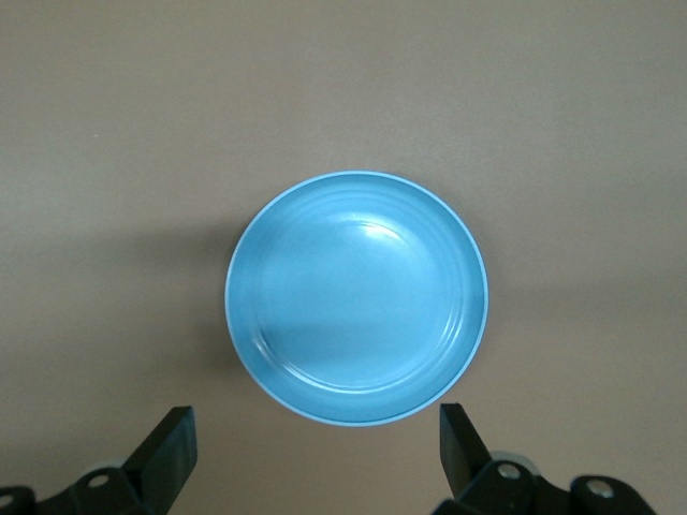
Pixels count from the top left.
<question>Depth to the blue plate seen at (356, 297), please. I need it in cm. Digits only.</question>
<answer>33.2</answer>
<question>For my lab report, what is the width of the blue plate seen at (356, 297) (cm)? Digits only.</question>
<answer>19.7</answer>
